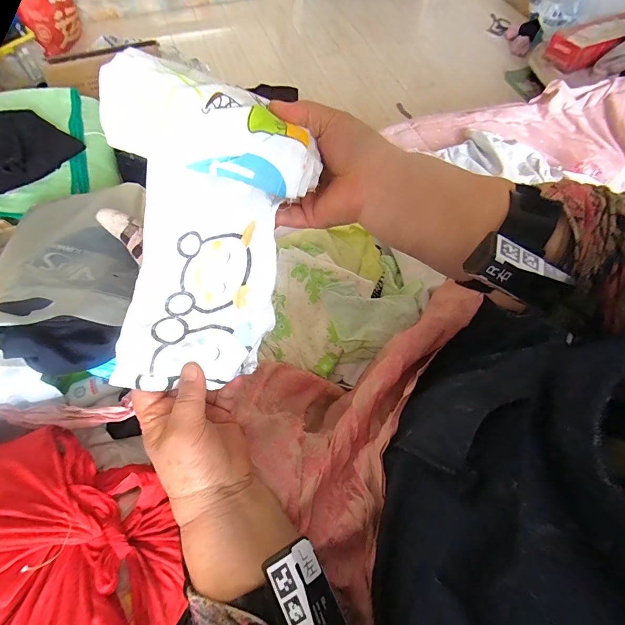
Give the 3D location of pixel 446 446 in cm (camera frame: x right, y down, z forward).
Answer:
(10.3, 10.3, 25.8)

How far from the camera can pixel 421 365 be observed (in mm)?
418

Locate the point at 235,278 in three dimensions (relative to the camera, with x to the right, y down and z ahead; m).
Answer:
(-0.068, -0.030, 0.296)

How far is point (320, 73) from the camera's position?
145.8 centimetres

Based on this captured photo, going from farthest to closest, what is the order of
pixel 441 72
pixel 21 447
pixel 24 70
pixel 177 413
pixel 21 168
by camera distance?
pixel 441 72
pixel 24 70
pixel 21 168
pixel 21 447
pixel 177 413

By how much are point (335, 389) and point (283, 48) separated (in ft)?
5.680

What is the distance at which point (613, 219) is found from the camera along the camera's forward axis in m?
0.239

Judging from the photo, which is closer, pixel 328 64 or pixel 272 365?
pixel 272 365

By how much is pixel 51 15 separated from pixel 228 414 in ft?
6.192

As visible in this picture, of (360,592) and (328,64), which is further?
(328,64)

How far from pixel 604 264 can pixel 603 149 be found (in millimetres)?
725

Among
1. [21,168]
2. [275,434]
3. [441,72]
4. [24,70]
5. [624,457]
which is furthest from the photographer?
[441,72]

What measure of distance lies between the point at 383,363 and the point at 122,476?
0.353 meters

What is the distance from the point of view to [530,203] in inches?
9.85

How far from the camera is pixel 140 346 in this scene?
30.1 cm

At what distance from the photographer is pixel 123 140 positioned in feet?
0.853

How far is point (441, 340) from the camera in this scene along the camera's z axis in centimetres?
40.3

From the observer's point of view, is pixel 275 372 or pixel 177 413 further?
pixel 275 372

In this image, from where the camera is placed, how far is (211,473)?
25.8 centimetres

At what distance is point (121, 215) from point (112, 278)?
92 mm

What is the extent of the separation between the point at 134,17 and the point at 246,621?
2.408m

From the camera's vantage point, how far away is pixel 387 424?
34.9cm

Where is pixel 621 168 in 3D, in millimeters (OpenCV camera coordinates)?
(645, -300, 700)
